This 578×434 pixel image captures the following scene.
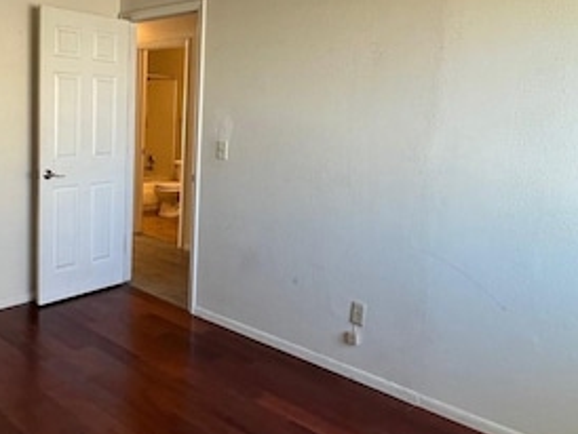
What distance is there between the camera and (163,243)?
5.57m

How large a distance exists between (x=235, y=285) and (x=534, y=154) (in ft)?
5.97

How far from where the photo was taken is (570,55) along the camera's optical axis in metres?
2.35

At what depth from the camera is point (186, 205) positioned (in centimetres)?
495

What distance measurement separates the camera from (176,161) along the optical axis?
723 cm

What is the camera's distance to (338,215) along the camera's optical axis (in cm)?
301

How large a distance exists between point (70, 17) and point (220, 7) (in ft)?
3.39

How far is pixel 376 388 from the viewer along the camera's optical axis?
3.01 metres

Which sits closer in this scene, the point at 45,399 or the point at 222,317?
the point at 45,399

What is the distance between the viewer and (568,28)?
7.68 ft

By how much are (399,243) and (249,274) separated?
0.99 meters

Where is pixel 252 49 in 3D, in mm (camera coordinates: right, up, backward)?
(-247, 1011, -3177)

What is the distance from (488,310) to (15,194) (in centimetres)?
282

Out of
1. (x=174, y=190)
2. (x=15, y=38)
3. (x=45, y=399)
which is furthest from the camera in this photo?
(x=174, y=190)

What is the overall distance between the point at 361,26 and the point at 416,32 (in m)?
0.29

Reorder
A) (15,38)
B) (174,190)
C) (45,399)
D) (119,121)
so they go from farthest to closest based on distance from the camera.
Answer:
(174,190) > (119,121) > (15,38) > (45,399)

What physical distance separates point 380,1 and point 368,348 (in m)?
1.75

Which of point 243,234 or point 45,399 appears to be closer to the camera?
point 45,399

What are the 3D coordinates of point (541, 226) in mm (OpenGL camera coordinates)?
(980, -14, -2510)

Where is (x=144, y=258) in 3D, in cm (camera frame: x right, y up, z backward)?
(-139, -37, -496)

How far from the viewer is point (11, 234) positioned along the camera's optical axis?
3.40 m

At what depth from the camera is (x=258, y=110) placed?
10.5ft

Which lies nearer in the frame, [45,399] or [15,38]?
[45,399]
